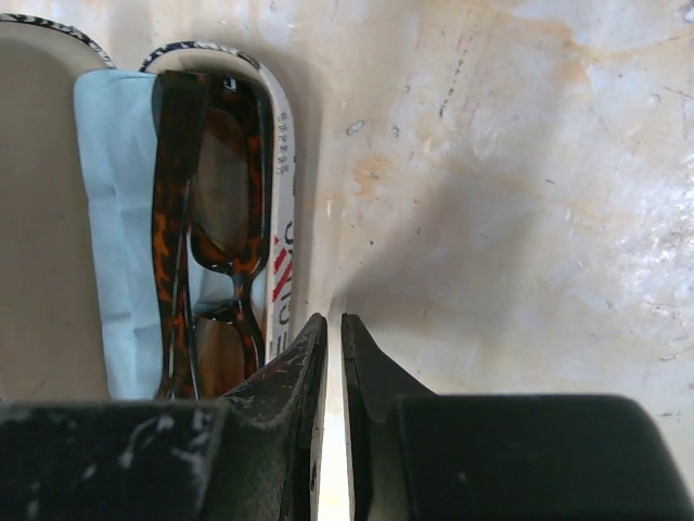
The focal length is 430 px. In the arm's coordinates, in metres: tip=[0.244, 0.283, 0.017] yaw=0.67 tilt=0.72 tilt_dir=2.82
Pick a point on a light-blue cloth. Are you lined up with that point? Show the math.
Light-blue cloth: at (116, 136)
Where the gripper would land, going straight down: (343, 315)
Gap right in the picture ≈ -0.058 m
Gap up in the picture ≈ 0.062 m
Picture right, in the arm's axes = (cos(yaw), sin(yaw)) = (cos(0.67), sin(0.67)) = (0.784, 0.621)
Picture up, in the arm's axes = (-sin(yaw), cos(yaw)) = (-0.621, 0.784)
Move = gap right × picture right + gap up × picture up = -0.058 × (0.784, 0.621) + 0.062 × (-0.621, 0.784) = (-0.084, 0.013) m
Target = tip + move = (0.244, 0.283) + (-0.084, 0.013) = (0.160, 0.296) m
Length of the move = √((-0.084)² + 0.013²) = 0.085 m
Lined up (within 0.02 m)? 0.085 ≥ 0.02, so no
